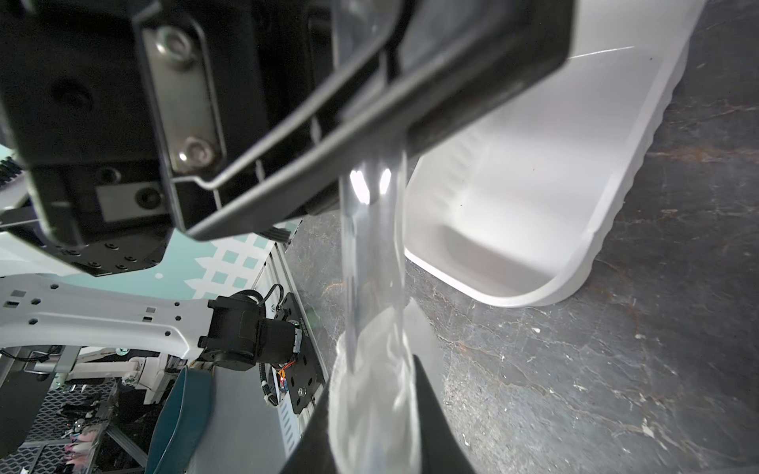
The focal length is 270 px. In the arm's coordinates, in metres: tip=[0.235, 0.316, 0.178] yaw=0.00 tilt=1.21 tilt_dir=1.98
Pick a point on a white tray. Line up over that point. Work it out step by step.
White tray: at (574, 263)
Where the gripper would land: (543, 399)
Error right in the picture ≈ 0.057 m
Error up in the picture ≈ 0.059 m
Picture right, in the arm's axes = (cos(yaw), sin(yaw)) = (cos(0.00), sin(0.00)) = (1.000, 0.000)
Picture up, in the arm's axes = (-sin(yaw), cos(yaw)) = (0.000, 1.000)
Move = error right · picture right + error up · picture up = 0.057 · (1.000, 0.000) + 0.059 · (0.000, 1.000) = (0.057, 0.059) m
Target = tip + move = (0.235, 0.316) + (0.057, 0.059) = (0.292, 0.375) m
Distance to move = √(0.057² + 0.059²) = 0.082 m
Already lined up (within 0.02 m)? 0.082 ≥ 0.02, so no
